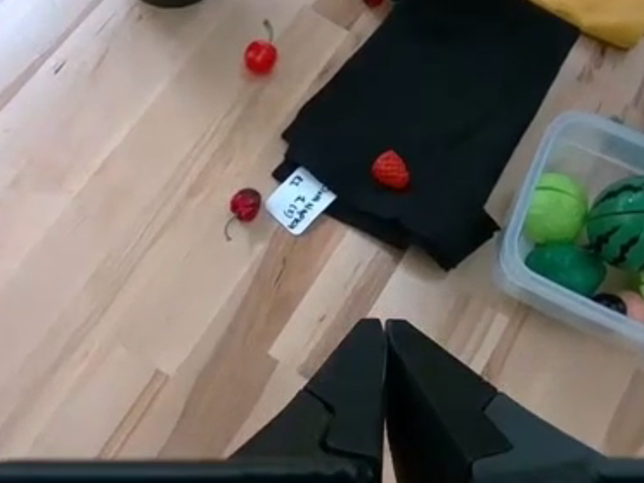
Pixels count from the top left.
From this vantage point, how far off is point <42, 265> in centimetres? 39.5 cm.
between point <534, 442> and point <198, 109> which is further from camera Point <198, 109>.
From the camera, how far is point <355, 437> in centimetres? 6.2 cm.
Estimate the distance from the camera to point <267, 435>. Report lengths in centimetres. 6.3 cm.
How far is point <324, 430> from me, looking through this camera in centimetres? 6.3 cm.
Is point <586, 329> at less than 60 cm from the camera? Write 1 for yes and 0 for no. 1
Between point <267, 435> and point <42, 265>, what's the distance in centimetres? 38.1 cm.
